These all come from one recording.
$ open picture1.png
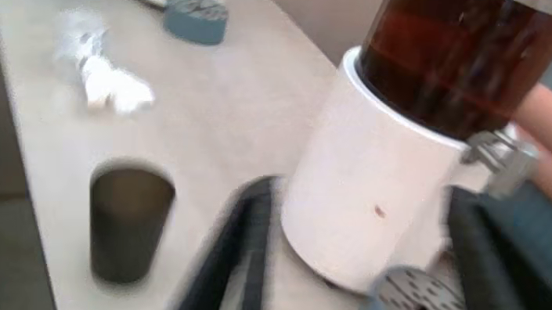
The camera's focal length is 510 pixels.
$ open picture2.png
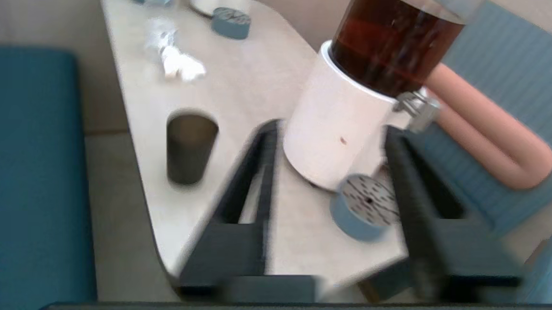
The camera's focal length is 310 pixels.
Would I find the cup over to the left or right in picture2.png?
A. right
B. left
B
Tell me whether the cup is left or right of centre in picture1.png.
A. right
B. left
B
